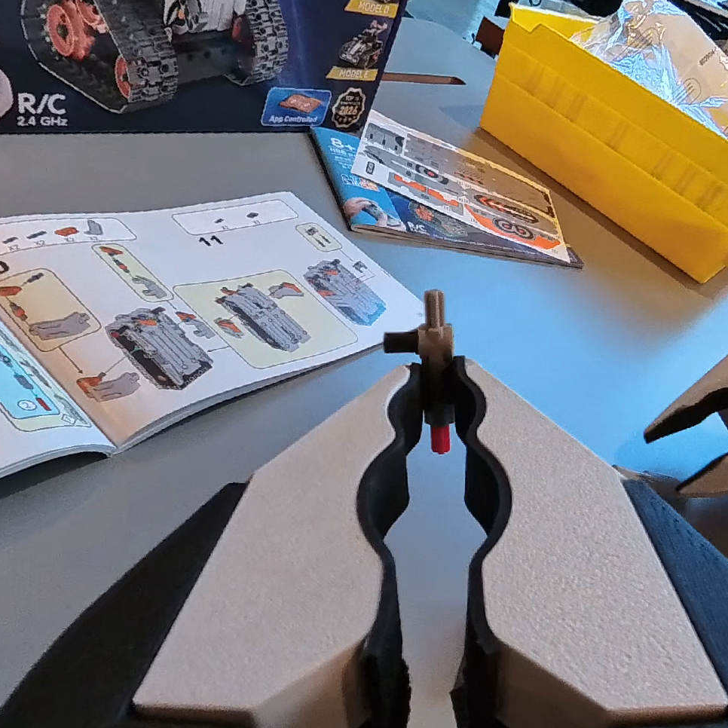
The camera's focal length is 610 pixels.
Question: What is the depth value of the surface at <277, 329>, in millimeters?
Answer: 287 mm

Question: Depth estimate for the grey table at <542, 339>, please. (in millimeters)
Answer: 357 mm

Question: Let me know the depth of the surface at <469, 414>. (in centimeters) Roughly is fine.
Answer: 12 cm

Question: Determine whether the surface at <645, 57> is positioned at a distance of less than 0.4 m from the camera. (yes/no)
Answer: no

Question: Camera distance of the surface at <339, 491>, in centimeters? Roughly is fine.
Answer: 9 cm

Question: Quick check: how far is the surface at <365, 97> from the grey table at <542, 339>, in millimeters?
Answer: 237 mm

